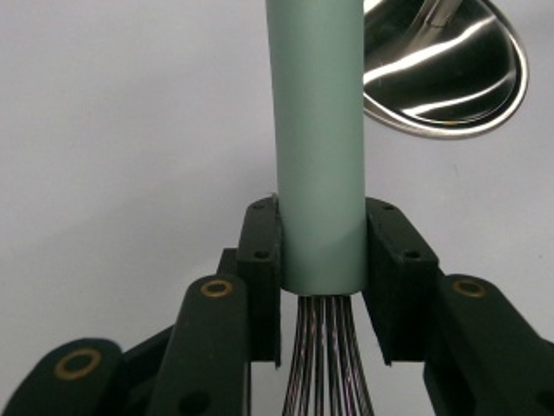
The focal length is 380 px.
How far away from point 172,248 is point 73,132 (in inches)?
3.12

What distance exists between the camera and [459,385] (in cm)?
6.7

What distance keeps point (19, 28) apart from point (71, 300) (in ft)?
0.515

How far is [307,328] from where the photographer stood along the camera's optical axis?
0.309 ft

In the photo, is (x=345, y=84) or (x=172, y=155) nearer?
(x=345, y=84)

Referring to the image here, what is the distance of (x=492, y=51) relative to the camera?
23.7cm

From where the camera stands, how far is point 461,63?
0.751ft

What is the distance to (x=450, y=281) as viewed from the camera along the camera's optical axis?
0.074m

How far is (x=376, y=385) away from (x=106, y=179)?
15.5 centimetres

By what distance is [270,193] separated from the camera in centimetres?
18.9

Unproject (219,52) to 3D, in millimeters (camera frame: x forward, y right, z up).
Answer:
(218, -34, 90)

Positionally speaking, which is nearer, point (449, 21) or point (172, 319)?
point (172, 319)

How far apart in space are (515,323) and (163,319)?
135 millimetres

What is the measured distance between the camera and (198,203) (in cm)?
18.2

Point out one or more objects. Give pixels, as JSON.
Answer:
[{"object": "wires", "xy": [326, 356]}]

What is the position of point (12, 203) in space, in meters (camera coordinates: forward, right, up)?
(0.171, -0.120, 0.002)

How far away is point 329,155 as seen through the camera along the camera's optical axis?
0.085 metres

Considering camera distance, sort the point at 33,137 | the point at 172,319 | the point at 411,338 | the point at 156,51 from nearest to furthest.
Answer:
1. the point at 411,338
2. the point at 172,319
3. the point at 33,137
4. the point at 156,51
